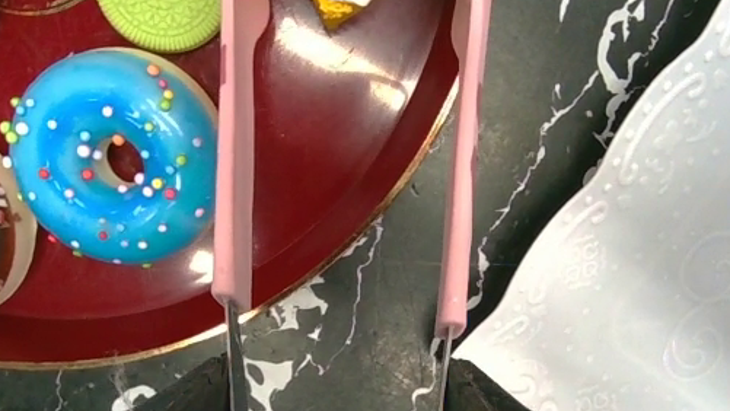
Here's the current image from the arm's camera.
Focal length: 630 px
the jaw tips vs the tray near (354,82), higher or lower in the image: lower
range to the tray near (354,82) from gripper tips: 0.114 m
